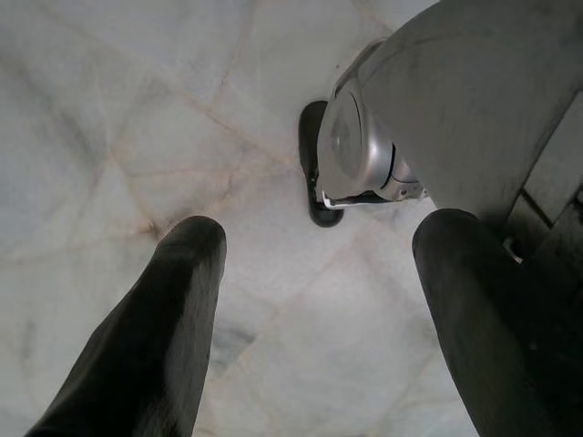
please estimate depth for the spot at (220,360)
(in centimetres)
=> 64.5
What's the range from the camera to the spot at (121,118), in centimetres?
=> 55.1
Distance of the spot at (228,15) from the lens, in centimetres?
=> 51.1
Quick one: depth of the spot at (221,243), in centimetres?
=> 10.4
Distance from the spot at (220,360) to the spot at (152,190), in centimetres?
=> 31.6
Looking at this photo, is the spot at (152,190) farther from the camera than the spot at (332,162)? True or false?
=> true
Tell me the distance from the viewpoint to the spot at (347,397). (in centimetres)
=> 65.6
